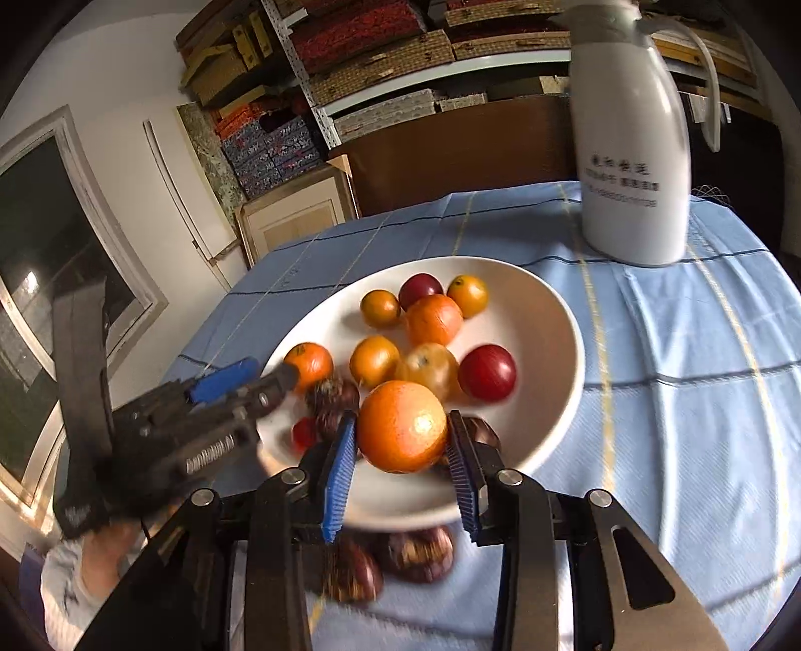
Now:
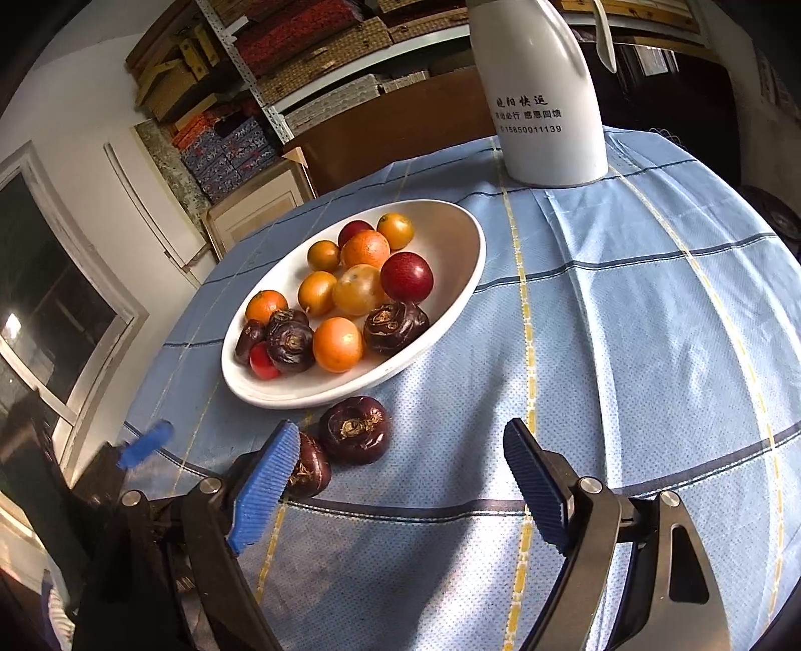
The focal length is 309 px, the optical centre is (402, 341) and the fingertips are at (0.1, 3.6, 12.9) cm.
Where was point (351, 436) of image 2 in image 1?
[414, 563]
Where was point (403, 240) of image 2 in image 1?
[476, 309]
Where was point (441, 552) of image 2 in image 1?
out of view
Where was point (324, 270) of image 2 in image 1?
[382, 331]
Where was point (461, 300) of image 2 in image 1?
[562, 425]
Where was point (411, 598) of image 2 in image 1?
out of view
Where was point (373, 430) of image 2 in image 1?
[438, 558]
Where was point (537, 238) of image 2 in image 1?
[620, 333]
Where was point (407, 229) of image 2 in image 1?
[481, 297]
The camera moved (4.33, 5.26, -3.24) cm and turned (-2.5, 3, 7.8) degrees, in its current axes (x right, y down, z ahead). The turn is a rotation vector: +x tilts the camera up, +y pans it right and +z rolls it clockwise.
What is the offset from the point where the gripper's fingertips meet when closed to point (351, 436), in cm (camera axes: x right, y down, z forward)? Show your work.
Same point in image 1: (414, 563)
Lens distortion: too large to triangulate
Estimated depth ≈ 16.7 cm
Right of the camera ≈ -2.9 cm
Down from the camera ≈ 5.4 cm
From the fingertips = (right, down, depth) - fingertips = (-2.9, 5.4, 16.7) - (0.1, 3.6, 12.9) = (-3.0, 1.8, 3.8) cm
Between the fingers? no
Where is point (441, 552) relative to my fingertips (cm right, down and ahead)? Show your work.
Same point in image 1: out of view, so can't triangulate
Estimated depth ≈ 12.3 cm
Right of the camera ≈ 1.9 cm
Down from the camera ≈ 10.2 cm
From the fingertips = (right, down, depth) - fingertips = (1.9, 10.2, 12.3) - (0.1, 3.6, 12.9) = (1.8, 6.6, -0.6) cm
Between the fingers? no
